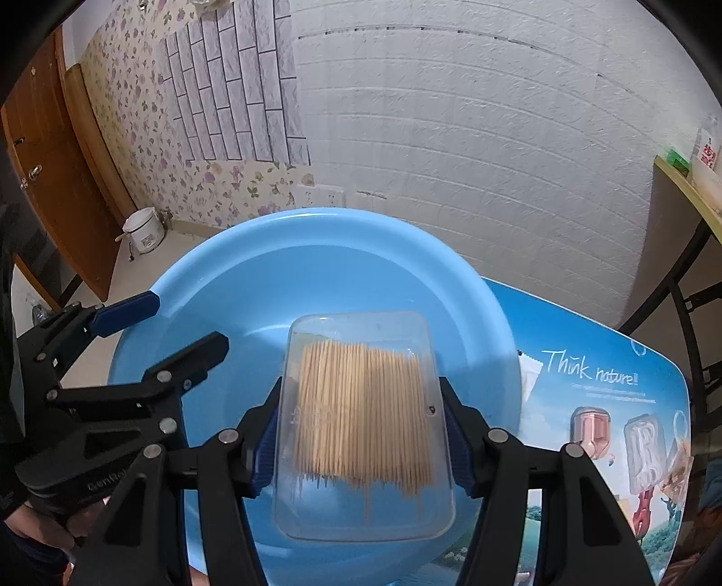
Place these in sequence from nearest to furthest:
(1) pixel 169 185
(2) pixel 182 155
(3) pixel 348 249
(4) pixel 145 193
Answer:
(3) pixel 348 249 < (2) pixel 182 155 < (1) pixel 169 185 < (4) pixel 145 193

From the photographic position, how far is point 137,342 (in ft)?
0.50

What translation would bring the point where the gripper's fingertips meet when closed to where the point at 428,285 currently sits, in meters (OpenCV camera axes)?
(0.046, -0.053, 0.062)

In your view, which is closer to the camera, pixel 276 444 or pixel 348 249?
pixel 276 444

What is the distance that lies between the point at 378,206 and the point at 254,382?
0.69 meters

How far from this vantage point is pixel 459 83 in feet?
1.36

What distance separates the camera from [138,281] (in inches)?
46.58

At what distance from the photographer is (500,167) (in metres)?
0.53

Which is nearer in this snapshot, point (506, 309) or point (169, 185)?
point (506, 309)

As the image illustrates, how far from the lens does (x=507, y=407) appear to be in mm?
111

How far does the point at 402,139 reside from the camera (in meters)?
0.58

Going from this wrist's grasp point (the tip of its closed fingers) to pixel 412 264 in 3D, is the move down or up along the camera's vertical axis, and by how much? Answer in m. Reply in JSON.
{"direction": "up", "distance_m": 0.069}

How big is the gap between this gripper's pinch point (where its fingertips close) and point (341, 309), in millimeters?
124

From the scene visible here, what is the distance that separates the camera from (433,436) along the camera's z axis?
87 millimetres

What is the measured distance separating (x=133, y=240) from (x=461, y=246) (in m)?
1.76

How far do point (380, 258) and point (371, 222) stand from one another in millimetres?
30

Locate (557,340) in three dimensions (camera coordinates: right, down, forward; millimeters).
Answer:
(207, 34, 239)

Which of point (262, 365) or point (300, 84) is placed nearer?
point (262, 365)

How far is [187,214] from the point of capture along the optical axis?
1.24 meters

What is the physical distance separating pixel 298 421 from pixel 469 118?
25.72 inches

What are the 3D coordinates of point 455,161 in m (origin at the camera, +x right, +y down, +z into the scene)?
(0.226, -0.356, 0.572)

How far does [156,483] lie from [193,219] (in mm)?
1584

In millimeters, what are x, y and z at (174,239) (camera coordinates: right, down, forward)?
(-1139, -421, 1359)

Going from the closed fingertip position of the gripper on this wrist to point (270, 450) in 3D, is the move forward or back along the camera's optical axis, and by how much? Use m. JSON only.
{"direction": "back", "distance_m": 0.052}

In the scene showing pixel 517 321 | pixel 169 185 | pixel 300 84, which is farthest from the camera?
pixel 169 185

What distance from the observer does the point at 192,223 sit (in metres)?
1.27

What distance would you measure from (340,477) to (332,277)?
0.18m
